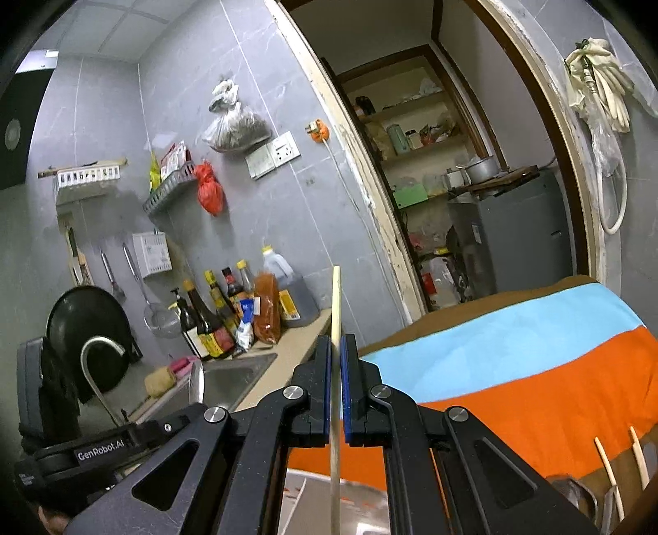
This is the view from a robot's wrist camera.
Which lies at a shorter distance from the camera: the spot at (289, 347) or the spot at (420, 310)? The nearer one is the spot at (289, 347).
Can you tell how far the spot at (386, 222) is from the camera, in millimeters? 681 millimetres from the camera.
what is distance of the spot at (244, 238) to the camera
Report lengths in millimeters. Roughly 801 millimetres.
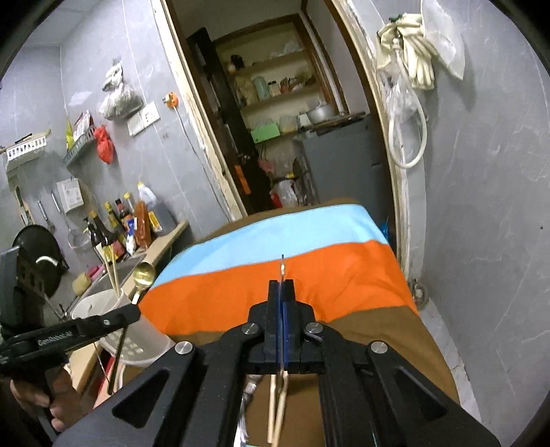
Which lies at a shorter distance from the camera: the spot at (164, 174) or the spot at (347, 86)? The nearer one is the spot at (164, 174).
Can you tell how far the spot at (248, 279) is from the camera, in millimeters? 373 millimetres from the camera.
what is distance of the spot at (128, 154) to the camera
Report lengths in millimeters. Roughly 738 millimetres.
